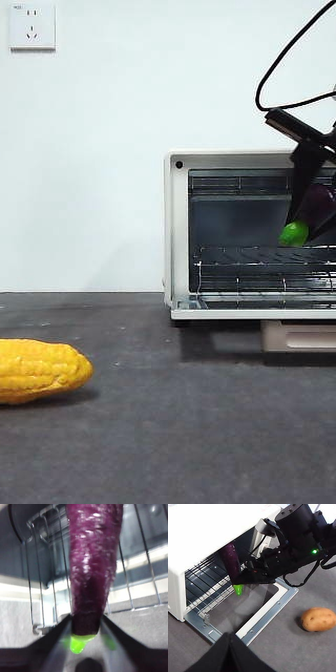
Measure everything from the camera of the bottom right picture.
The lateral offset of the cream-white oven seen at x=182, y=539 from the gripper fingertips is 9.7 cm to the left.
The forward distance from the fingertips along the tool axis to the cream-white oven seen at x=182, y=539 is 37.9 cm.
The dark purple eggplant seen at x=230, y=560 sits 44.0 cm from the gripper's fingertips.
